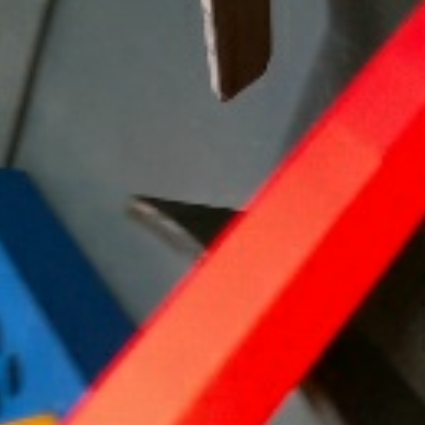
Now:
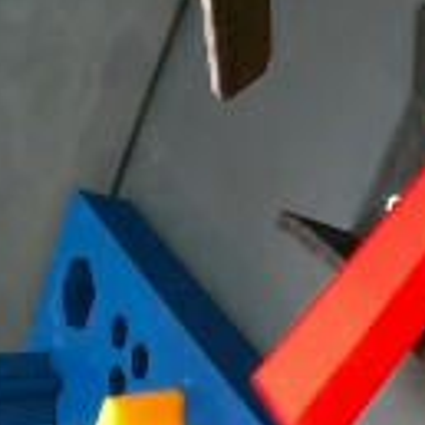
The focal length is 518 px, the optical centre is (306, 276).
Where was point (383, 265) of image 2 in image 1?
[236, 285]
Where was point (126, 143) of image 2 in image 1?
[18, 102]
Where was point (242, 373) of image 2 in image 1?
hidden
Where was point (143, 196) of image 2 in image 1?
[40, 165]
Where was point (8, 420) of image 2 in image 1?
out of view
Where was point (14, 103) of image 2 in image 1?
out of view
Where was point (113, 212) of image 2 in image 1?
out of view
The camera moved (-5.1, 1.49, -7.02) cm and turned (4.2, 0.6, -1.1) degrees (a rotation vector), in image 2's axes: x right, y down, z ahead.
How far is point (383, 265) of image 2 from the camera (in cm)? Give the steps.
In image 1: (236, 285)
Lens distortion: small
With the camera's turn undone = (236, 285) rotated by (-4.2, -0.6, 1.1) degrees = (230, 322)
Shift in x = 230 − 383 = -153 px
Pixels from centre = 230 − 306 = -76 px
Depth = (focal length × move right − pixels from centre × move ahead) ÷ shift = (518 × (-5.1) − (-76) × (-7.02)) ÷ (-153) = (-2641.8 − 533.52) ÷ (-153) = -3175.32 ÷ (-153) = 20.8 cm
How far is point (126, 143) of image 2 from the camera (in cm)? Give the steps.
In image 1: (18, 102)
Lens distortion: small, but non-square pixels can throw off triangulation
Depth by eye ≈ 42.6 cm
